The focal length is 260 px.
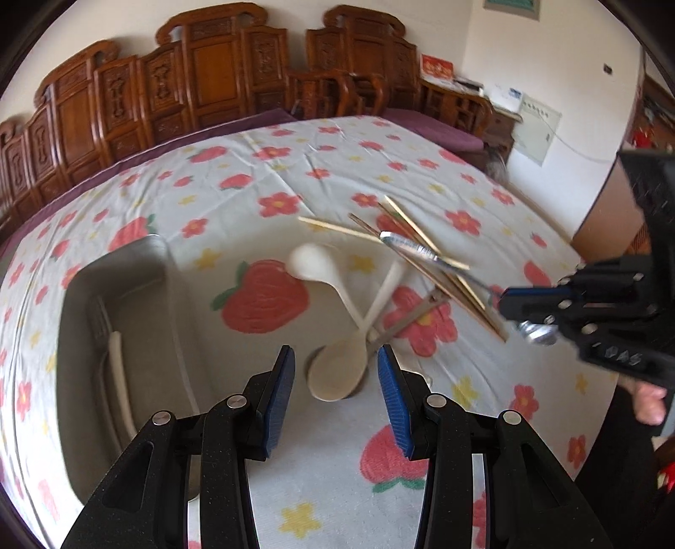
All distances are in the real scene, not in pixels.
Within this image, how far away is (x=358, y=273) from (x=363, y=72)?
1.381 metres

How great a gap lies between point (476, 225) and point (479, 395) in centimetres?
23.5

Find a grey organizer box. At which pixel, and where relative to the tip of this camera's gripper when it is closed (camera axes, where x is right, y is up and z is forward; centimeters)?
[118, 296], offset (-22.0, 2.6, 6.3)

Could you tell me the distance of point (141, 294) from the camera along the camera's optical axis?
203 mm

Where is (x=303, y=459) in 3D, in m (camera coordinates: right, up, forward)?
(-0.022, -0.110, 0.139)

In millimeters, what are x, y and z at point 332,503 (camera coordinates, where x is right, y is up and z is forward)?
(-3, -135, 121)

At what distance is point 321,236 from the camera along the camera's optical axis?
270 mm

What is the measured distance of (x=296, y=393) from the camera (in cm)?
16.8

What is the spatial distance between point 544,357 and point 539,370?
0.019 meters

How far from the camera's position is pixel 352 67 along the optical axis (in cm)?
99.0

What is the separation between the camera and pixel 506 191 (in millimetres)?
409

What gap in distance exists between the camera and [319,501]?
0.121 meters

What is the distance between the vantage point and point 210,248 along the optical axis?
251mm

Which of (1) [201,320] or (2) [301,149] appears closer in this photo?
(1) [201,320]

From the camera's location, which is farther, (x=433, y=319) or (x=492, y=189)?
(x=492, y=189)

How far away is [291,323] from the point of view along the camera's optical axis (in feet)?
0.668

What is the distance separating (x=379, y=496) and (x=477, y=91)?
2.022 metres

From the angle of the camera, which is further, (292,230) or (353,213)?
(353,213)

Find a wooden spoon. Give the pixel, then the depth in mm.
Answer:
(338, 372), 180 mm
